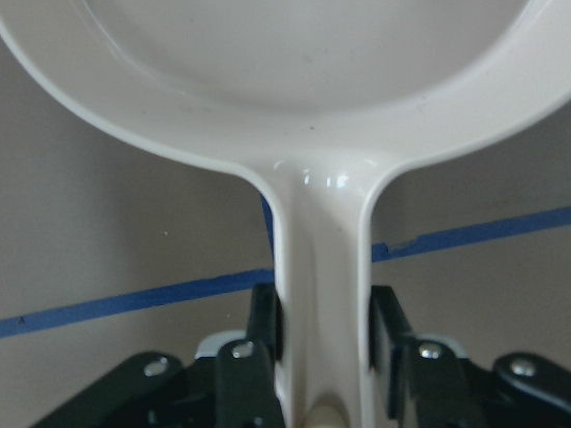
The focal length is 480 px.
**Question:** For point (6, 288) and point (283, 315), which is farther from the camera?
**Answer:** point (6, 288)

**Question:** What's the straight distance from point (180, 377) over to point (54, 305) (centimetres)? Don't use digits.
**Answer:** eighteen centimetres

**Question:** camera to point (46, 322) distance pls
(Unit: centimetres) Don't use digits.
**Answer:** twenty-five centimetres

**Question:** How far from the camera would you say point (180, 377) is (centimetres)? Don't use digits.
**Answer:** ten centimetres

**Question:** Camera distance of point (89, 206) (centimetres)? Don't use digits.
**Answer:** twenty-four centimetres

